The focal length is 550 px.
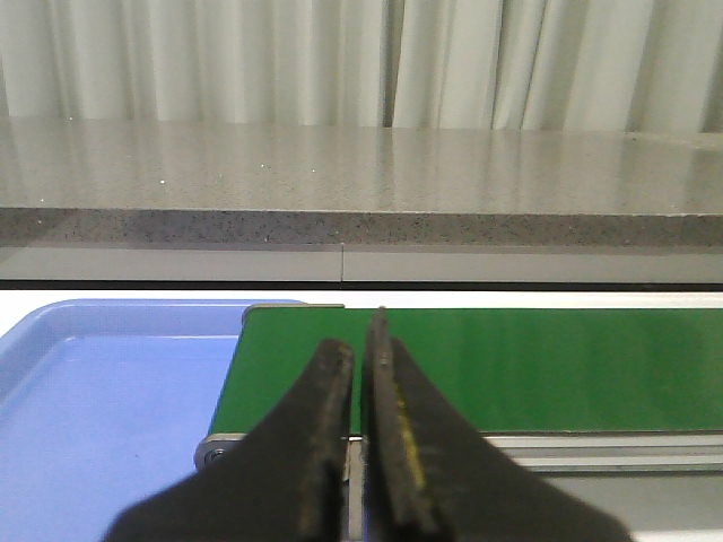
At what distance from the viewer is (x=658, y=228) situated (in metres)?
0.61

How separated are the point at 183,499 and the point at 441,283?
0.59m

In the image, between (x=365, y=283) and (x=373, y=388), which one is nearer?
(x=373, y=388)

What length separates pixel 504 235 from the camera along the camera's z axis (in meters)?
0.61

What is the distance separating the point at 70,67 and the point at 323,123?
1.718 ft

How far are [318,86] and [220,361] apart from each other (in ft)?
2.65

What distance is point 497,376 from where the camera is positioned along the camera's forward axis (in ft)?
1.17

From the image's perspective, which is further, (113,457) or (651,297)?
(651,297)

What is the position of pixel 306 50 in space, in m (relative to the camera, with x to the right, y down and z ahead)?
(-0.112, -0.393, 1.117)

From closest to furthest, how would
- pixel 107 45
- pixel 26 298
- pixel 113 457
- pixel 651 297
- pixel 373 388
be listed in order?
pixel 373 388
pixel 113 457
pixel 26 298
pixel 651 297
pixel 107 45

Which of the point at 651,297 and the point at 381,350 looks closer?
the point at 381,350

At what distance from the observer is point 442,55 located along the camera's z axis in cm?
113.4

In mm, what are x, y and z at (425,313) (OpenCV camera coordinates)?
(50, 53, 436)

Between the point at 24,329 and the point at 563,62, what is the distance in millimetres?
1088

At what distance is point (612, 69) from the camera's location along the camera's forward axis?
1.16 metres

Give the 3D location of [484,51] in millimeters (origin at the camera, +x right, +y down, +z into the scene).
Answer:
(245, -392, 1121)

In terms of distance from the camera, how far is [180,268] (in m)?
0.62

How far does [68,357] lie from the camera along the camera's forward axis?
0.49m

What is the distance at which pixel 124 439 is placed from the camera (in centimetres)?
38.9

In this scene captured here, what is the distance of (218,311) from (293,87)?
0.74 m

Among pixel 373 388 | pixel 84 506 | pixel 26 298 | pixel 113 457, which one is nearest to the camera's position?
pixel 373 388

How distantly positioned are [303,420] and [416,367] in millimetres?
26

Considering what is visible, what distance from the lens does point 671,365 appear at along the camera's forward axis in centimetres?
37.0
